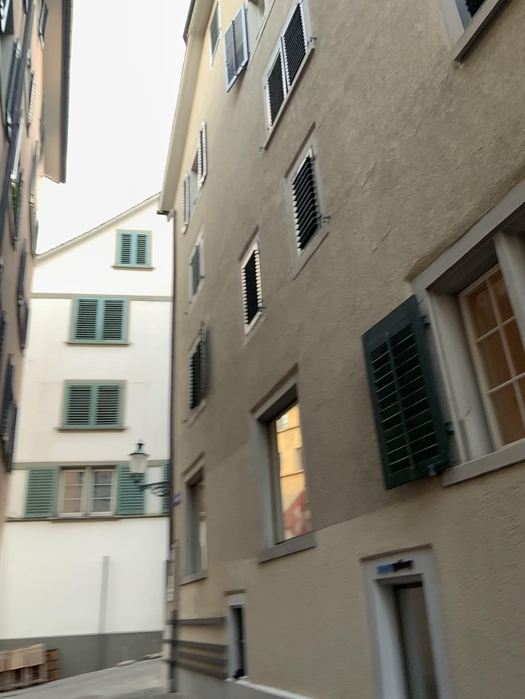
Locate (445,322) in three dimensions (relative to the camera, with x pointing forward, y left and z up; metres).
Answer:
(4.50, -1.40, 0.20)

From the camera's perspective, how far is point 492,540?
3.62 m

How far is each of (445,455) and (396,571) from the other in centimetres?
111

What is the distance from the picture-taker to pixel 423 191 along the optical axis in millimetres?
4621

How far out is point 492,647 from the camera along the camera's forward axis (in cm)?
353

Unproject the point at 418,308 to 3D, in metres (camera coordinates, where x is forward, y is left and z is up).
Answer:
(4.58, -1.21, 0.31)

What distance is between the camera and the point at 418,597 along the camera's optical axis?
4305mm

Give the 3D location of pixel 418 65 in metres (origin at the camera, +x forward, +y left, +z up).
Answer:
(4.67, -1.23, 2.25)

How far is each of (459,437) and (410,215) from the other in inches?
71.7

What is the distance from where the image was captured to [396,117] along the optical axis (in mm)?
4906

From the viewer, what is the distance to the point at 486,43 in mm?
4117

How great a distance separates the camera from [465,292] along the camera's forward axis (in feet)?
15.5

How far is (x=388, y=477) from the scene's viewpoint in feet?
15.3

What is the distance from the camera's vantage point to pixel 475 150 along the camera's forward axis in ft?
13.5
